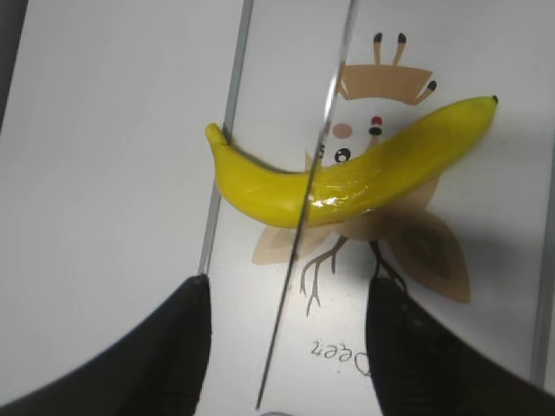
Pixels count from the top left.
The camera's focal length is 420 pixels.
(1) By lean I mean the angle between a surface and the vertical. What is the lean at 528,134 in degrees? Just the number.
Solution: 87
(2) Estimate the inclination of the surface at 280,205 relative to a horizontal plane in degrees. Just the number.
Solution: 13
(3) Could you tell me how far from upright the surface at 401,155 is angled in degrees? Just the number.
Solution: 82
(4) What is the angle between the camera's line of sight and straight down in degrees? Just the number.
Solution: 15
